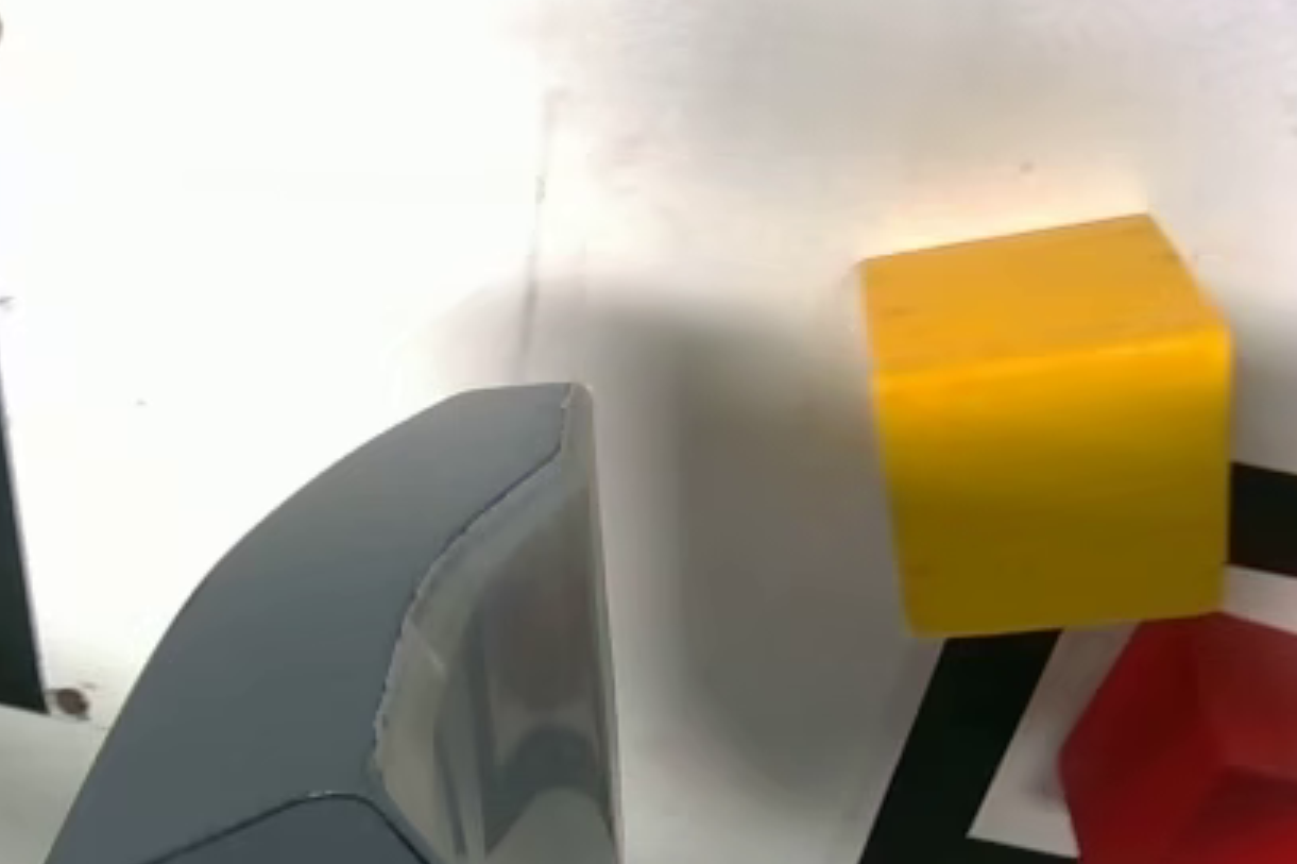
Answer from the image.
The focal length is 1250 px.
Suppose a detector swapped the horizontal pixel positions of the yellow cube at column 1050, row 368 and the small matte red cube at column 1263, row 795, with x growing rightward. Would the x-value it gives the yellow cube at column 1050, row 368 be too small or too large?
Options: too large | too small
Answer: too large
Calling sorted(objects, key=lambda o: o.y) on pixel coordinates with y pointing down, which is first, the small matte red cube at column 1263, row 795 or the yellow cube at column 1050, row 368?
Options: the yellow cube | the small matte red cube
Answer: the yellow cube
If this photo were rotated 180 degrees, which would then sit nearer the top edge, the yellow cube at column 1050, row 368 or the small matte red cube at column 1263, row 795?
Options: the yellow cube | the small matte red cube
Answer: the small matte red cube
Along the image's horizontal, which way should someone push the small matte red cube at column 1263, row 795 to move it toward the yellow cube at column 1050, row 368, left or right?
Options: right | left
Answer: left
